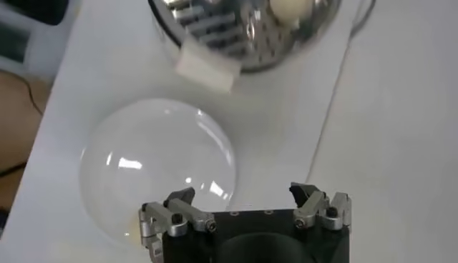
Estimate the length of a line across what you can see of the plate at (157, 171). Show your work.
Real size ≈ 31.2 cm
Edge pixels: (82, 191), (227, 138)
Apparent size = sqrt((227 - 82)^2 + (191 - 138)^2) = 154 px
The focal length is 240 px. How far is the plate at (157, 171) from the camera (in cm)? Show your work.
Depth = focal length * real size / apparent size = 240 * 31.2 / 154 = 48.6 cm
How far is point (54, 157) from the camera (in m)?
0.450
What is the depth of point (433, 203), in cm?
73.1
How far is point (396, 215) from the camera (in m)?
0.696
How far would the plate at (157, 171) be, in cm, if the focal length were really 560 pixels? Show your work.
Depth = focal length * real size / apparent size = 560 * 31.2 / 154 = 113.5 cm
